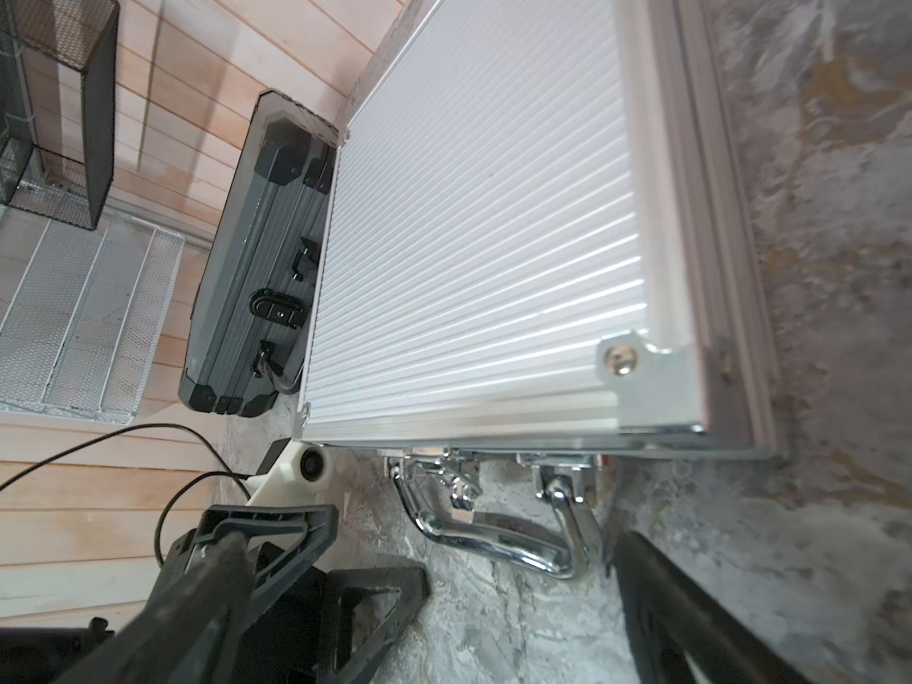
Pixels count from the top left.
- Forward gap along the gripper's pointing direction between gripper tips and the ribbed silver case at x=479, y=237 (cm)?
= 7.0
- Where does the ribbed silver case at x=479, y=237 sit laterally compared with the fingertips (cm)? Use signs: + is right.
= +1.4
